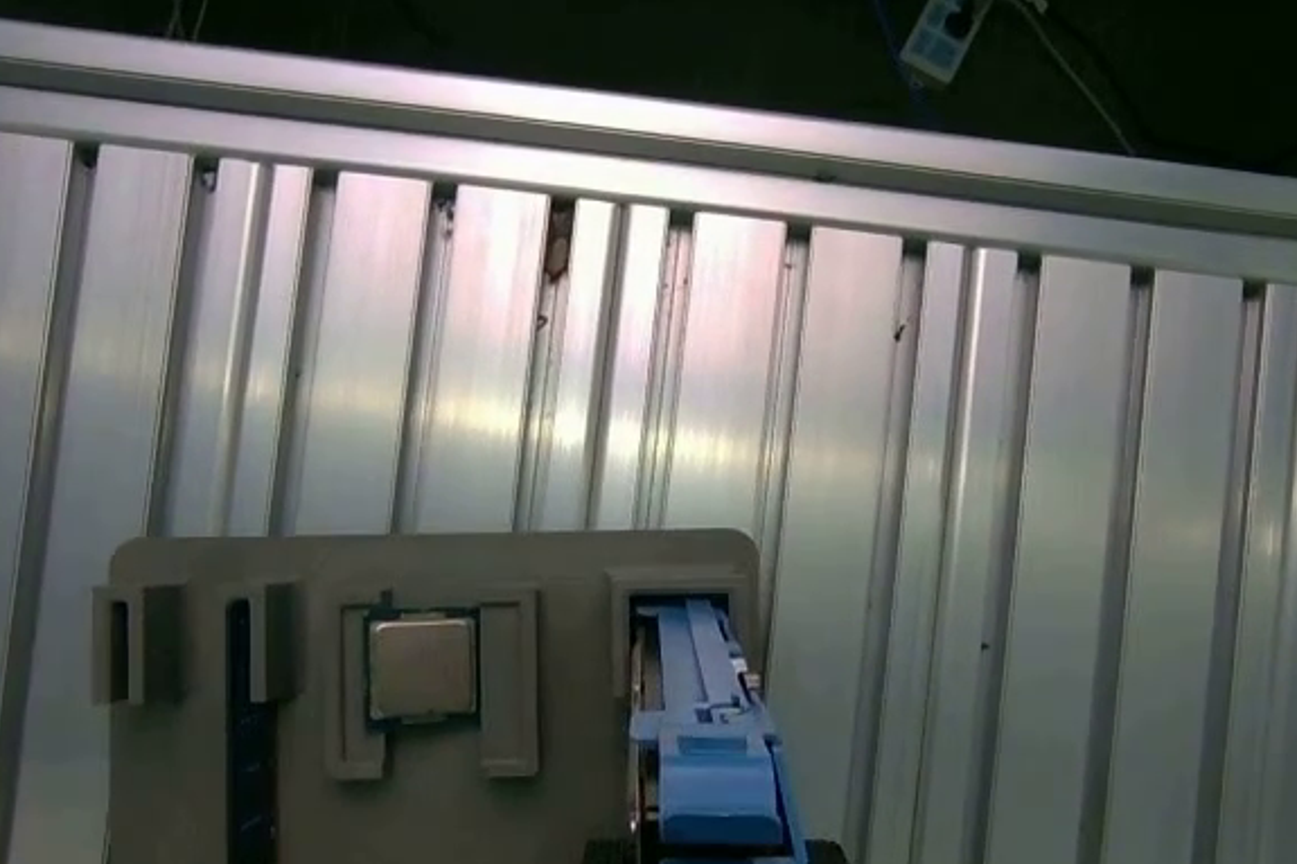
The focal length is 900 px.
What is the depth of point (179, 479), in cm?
29.4
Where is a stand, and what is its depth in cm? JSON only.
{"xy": [208, 587], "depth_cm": 28.3}
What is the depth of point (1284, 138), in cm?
118.4
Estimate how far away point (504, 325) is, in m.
0.298
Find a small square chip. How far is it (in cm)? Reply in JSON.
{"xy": [420, 668], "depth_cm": 27.7}
